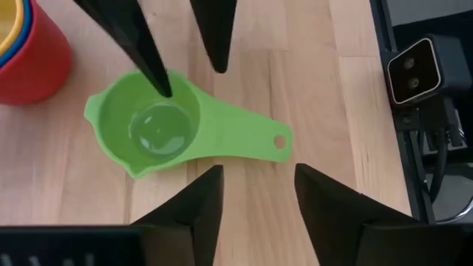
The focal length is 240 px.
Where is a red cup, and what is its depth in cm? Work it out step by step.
Pixel: (35, 71)
Edge pixels: (19, 104), (55, 24)
Size in the image = √((55 - 19)² + (104 - 24)²) = 88 px
Actual size ≈ 6.6 cm
Distance from the camera = focal length · actual size / size in the image = 240 · 6.6 / 88 = 18.0 cm
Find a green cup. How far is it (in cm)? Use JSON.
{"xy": [158, 131], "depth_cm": 18.9}
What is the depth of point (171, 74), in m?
0.168
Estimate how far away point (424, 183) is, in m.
0.204
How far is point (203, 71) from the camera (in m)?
0.213
